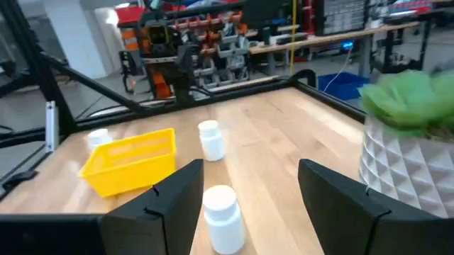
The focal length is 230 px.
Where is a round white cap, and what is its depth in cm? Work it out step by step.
Pixel: (220, 195)
Endpoints: (219, 185), (219, 219)
Span in pixels = 219 - 185 = 34 px
Actual span ≈ 3.7 cm
Distance = focal length × actual span / span in pixels = 230 × 3.7 / 34 = 25.0 cm
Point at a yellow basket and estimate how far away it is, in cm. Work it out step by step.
Pixel: (120, 174)
Endpoints: (80, 176), (175, 153)
Span in pixels = √((175 - 80)² + (176 - 153)²) = 98 px
Actual span ≈ 14.8 cm
Distance = focal length × actual span / span in pixels = 230 × 14.8 / 98 = 34.7 cm
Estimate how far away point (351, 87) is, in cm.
259.5
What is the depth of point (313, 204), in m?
0.090
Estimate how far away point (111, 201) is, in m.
0.378
